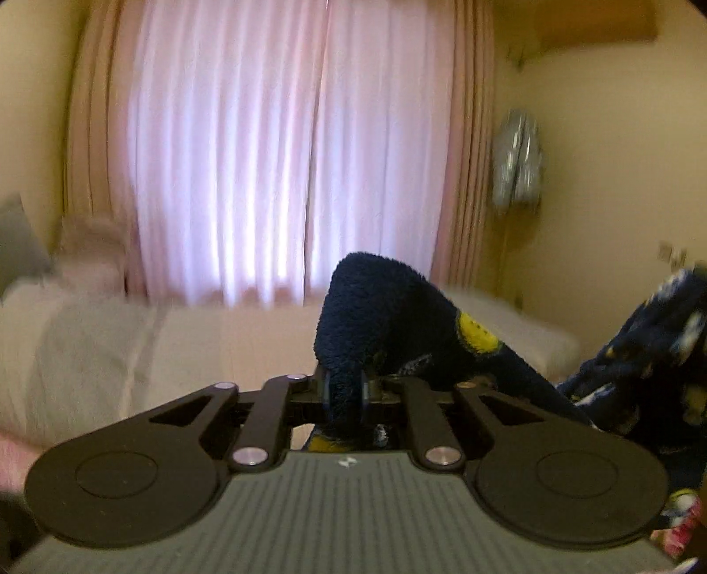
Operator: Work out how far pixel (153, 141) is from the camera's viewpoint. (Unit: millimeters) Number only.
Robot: 1190
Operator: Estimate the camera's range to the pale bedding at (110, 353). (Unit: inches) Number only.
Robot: 25.5
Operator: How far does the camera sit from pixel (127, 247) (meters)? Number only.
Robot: 1.274
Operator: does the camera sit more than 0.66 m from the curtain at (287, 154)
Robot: Yes
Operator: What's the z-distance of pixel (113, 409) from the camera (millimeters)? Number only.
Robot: 526
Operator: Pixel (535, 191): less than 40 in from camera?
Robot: No
